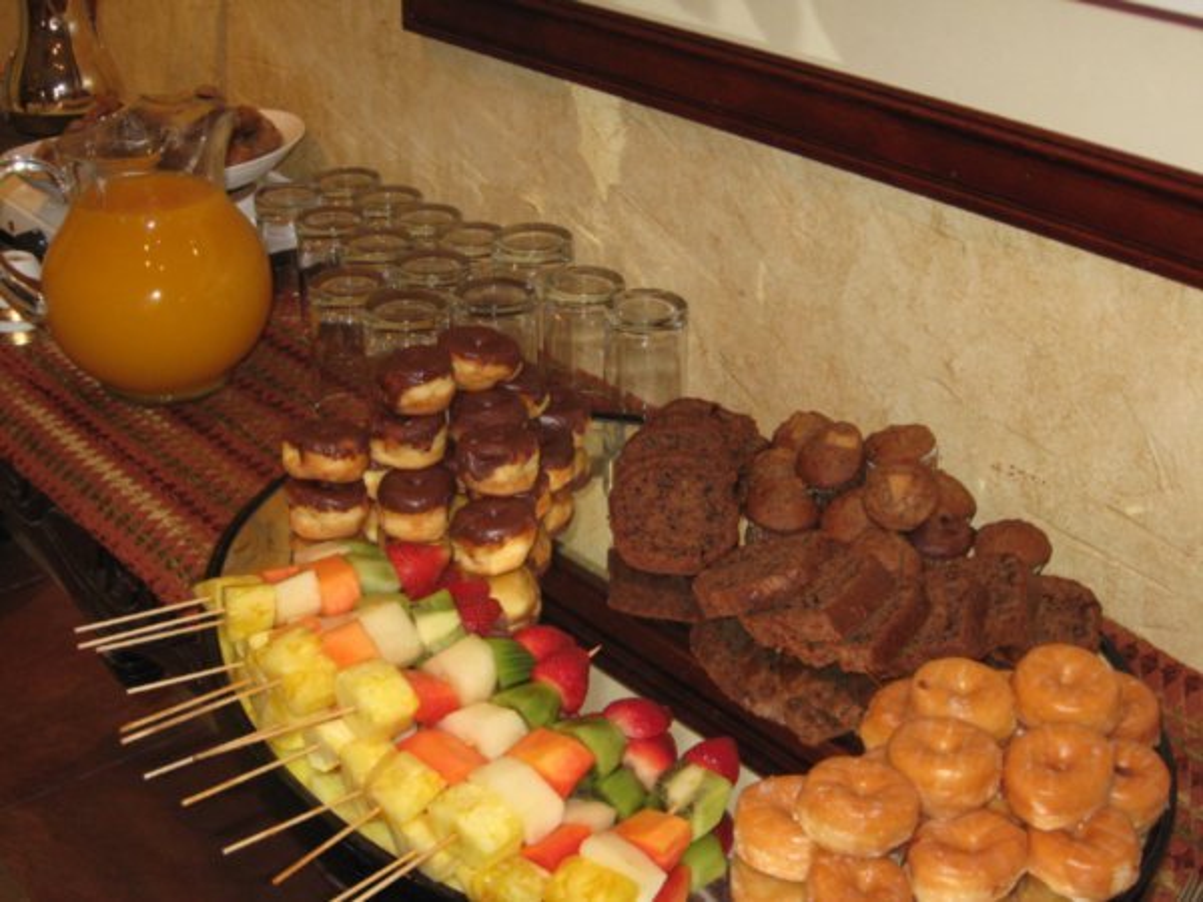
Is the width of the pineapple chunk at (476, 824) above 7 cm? no
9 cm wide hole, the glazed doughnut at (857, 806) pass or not yes
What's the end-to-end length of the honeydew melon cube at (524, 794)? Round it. ~4 cm
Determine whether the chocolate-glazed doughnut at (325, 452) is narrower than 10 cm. yes
